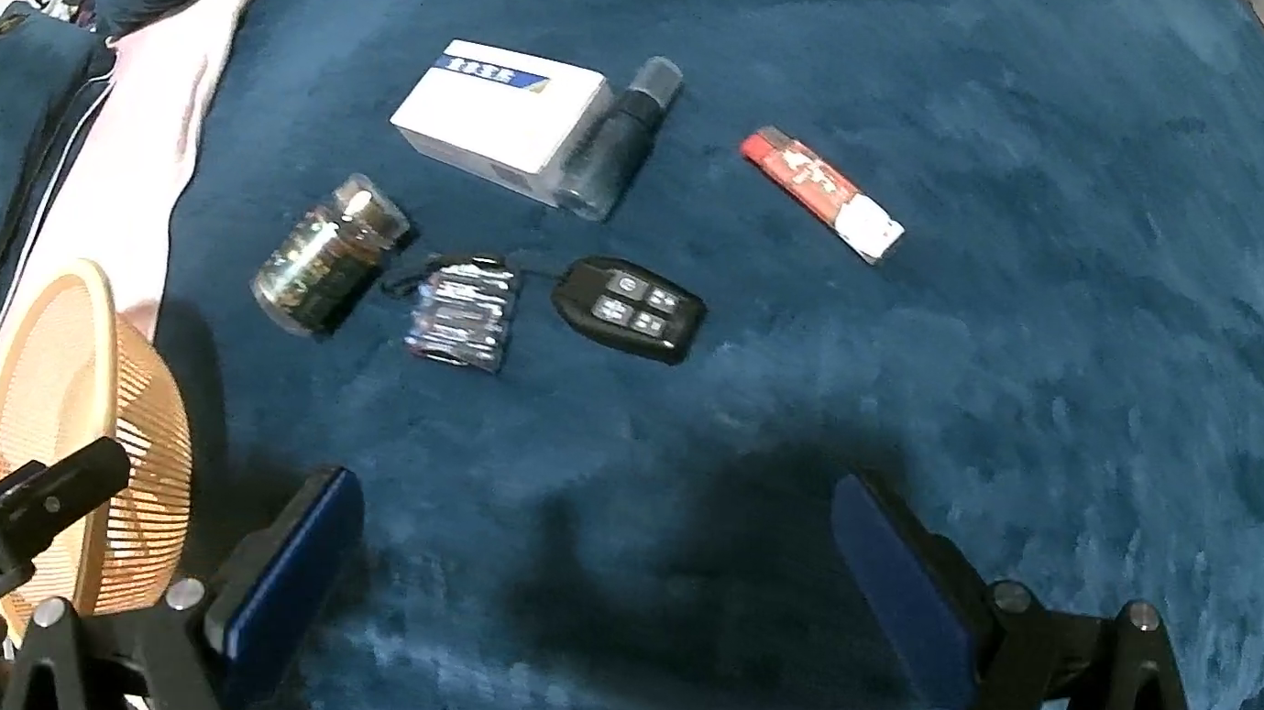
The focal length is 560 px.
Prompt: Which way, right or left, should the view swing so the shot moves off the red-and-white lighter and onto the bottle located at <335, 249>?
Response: left

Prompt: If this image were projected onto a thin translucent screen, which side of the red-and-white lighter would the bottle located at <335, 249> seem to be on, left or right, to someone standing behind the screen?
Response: right

